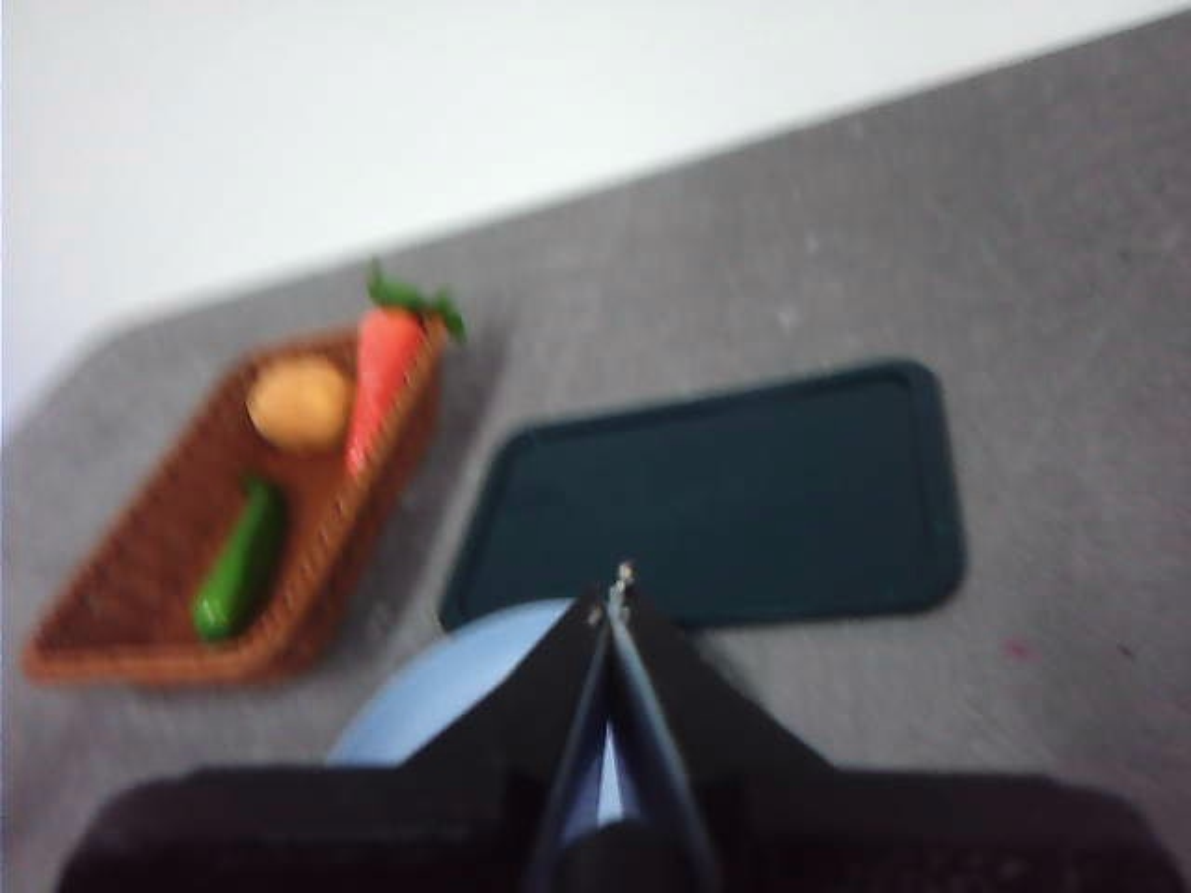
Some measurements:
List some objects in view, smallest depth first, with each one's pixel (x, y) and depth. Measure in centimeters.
1. light blue plate: [456, 672]; 41.3 cm
2. dark green tray: [832, 495]; 42.0 cm
3. green pepper: [242, 570]; 50.2 cm
4. brown wicker basket: [123, 614]; 51.1 cm
5. orange carrot: [389, 341]; 54.8 cm
6. orange round vegetable: [298, 404]; 56.0 cm

